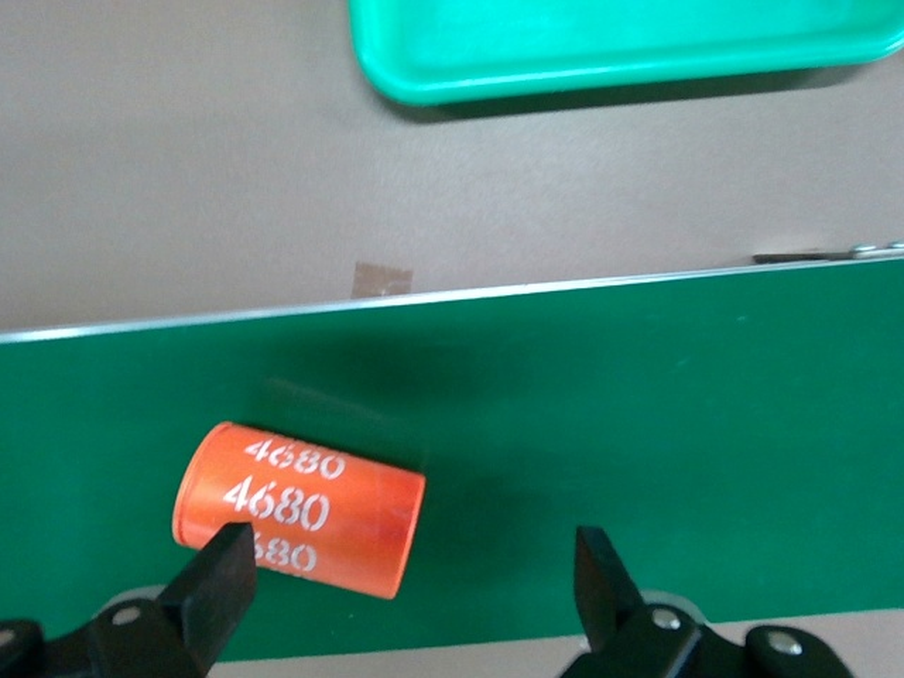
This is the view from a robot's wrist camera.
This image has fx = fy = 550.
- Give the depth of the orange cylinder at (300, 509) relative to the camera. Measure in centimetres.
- 19.1cm
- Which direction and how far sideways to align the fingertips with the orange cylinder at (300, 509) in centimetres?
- left by 4.4cm
